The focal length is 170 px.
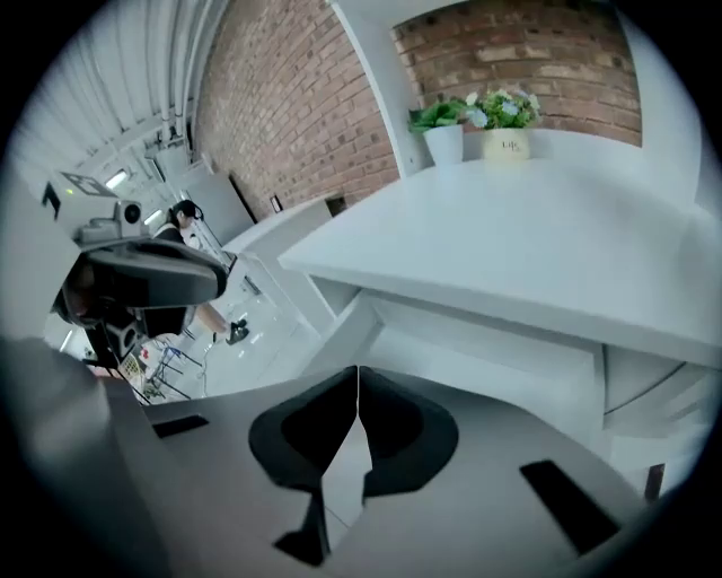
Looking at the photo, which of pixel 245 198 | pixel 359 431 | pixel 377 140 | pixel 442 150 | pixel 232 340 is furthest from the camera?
pixel 245 198

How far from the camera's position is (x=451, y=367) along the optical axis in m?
0.218

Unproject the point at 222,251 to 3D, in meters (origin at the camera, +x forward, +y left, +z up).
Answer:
(1.597, 1.546, 0.393)

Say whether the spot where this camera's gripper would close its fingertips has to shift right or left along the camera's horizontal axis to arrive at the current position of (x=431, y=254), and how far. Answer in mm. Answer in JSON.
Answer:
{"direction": "right", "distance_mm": 52}

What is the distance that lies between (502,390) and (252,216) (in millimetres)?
2590

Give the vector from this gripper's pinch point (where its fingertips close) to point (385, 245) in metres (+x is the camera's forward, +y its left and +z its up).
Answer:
(0.026, -0.027, 0.085)

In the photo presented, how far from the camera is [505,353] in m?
0.169

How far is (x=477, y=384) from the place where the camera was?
0.608ft

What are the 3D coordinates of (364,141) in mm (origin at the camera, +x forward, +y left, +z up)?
(620, -21, 638)

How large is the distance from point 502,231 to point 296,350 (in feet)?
4.363

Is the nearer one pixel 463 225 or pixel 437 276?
pixel 437 276

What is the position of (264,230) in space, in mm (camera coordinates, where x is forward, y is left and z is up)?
(712, 444, 257)

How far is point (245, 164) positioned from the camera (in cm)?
122.4

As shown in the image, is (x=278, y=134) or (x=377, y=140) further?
(x=278, y=134)

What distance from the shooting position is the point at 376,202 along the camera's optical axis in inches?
9.92

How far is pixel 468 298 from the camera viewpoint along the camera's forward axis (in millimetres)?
77

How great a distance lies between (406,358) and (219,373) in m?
1.847

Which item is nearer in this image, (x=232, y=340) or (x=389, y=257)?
(x=389, y=257)

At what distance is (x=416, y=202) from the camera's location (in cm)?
19.1

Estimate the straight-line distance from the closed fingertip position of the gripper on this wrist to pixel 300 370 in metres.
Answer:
0.142

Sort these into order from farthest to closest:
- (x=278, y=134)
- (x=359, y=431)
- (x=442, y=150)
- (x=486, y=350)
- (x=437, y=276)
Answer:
(x=278, y=134) → (x=442, y=150) → (x=359, y=431) → (x=486, y=350) → (x=437, y=276)

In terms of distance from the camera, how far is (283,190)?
1.182 meters

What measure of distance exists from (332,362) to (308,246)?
17.5 cm

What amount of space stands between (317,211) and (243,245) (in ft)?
1.318

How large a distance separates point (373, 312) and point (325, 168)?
2.999 feet

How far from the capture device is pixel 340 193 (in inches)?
35.88

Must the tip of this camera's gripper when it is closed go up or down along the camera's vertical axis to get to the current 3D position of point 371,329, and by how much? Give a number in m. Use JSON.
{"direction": "down", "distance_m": 0.027}
